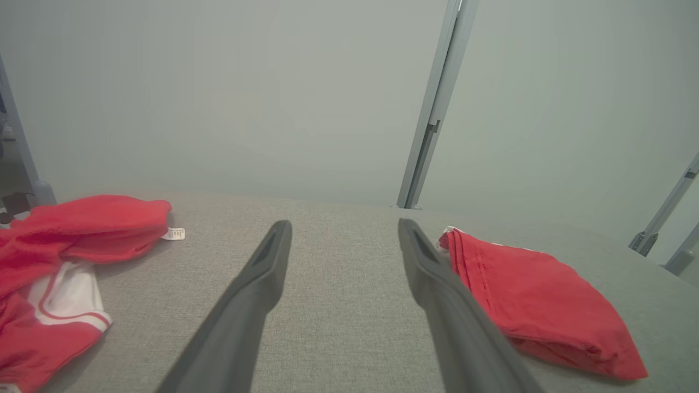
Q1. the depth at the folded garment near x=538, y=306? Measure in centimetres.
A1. Depth: 24.3 centimetres.

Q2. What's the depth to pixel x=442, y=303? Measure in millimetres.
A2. That's 68 millimetres.

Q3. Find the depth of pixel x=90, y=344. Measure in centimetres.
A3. Maybe 18.0 centimetres.

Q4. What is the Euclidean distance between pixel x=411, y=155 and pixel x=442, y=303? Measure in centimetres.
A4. Roughly 72.2 centimetres.

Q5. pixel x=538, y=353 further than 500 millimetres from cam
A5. no

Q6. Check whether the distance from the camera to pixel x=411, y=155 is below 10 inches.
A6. no

